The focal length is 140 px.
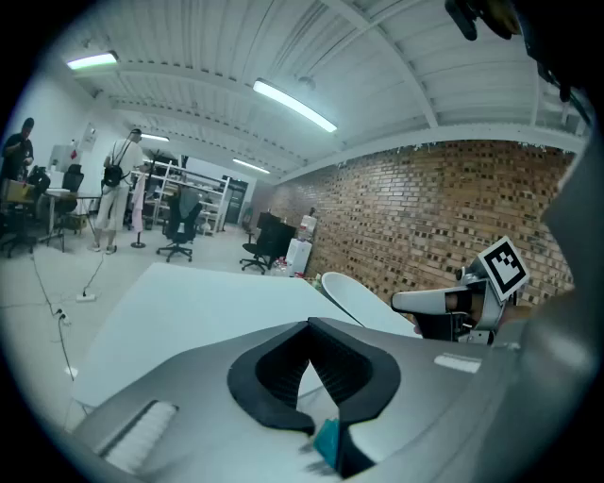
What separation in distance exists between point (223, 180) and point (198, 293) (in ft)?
14.646

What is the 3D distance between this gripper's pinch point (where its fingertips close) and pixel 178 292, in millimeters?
517

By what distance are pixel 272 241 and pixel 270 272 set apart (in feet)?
2.040

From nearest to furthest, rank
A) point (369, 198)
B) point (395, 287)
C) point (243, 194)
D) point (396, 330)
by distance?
point (396, 330) < point (395, 287) < point (369, 198) < point (243, 194)

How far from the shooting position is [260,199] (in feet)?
16.107

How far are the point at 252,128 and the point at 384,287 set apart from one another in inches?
145.20

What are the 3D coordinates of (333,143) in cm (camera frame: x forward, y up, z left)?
(227.9, 184.2, -51.8)

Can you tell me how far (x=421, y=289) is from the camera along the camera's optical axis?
1050 millimetres

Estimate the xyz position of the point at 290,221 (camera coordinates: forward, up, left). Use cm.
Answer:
(346.3, 55.6, 37.4)

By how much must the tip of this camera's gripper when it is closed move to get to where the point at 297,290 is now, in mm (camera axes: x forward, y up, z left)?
(603, -186, 47)

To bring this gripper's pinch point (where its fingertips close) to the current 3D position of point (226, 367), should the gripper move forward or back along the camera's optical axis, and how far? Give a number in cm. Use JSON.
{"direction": "back", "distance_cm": 5.5}

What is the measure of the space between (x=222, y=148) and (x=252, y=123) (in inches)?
82.77

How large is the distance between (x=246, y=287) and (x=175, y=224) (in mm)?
2053

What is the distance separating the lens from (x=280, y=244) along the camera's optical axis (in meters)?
2.836

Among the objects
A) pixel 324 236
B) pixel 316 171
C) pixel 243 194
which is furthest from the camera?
pixel 243 194

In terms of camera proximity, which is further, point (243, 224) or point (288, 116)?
point (243, 224)

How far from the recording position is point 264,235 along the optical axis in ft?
9.292

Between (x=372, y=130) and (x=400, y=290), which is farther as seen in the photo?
(x=372, y=130)

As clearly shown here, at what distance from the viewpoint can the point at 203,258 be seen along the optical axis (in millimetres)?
2307

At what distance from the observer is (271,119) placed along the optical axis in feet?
6.791

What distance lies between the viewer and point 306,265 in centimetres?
256.5

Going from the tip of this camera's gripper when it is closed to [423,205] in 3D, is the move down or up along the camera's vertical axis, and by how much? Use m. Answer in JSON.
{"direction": "up", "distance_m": 0.436}

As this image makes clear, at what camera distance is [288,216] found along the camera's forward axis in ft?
11.809

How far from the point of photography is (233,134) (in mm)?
2562

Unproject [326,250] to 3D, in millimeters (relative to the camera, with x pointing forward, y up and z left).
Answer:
(2219, -106, -325)

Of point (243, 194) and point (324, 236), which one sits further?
point (243, 194)

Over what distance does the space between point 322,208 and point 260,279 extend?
205.6 centimetres
